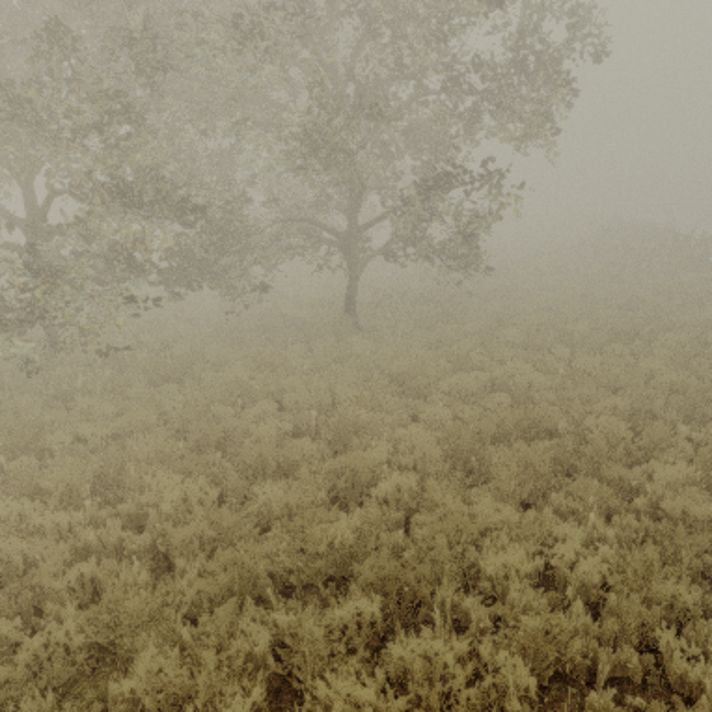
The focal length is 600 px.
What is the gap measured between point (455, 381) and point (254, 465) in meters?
4.16

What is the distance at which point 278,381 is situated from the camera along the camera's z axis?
1145 centimetres

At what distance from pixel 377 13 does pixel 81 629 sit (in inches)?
493

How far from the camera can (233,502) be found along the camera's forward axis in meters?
7.30

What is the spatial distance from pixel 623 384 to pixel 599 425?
2.32 metres

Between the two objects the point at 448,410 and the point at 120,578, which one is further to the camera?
the point at 448,410

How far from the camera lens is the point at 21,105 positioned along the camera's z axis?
9.26 metres

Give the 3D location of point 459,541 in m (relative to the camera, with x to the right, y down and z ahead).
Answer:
(1.13, 2.02, 6.26)

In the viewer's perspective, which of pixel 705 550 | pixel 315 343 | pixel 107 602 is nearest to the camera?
pixel 107 602

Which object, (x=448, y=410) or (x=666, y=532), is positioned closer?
(x=666, y=532)

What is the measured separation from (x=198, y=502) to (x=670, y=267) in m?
24.0

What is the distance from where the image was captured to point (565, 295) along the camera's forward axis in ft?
63.7

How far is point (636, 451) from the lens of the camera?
818cm

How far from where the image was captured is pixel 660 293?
1877 centimetres

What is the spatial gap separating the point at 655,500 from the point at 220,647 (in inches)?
200

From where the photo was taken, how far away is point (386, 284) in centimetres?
2289

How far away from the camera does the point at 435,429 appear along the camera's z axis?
9525 millimetres

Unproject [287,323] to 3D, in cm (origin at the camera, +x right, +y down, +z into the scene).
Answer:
(-174, -80, 1596)

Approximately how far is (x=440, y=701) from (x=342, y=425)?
17.0ft

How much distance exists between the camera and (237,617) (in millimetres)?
5116

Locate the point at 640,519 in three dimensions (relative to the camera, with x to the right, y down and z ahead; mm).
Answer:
(3430, 1976, 6861)

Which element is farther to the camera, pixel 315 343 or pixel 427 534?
pixel 315 343

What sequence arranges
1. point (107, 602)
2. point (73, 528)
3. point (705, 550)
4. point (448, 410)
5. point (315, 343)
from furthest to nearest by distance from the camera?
point (315, 343), point (448, 410), point (73, 528), point (705, 550), point (107, 602)
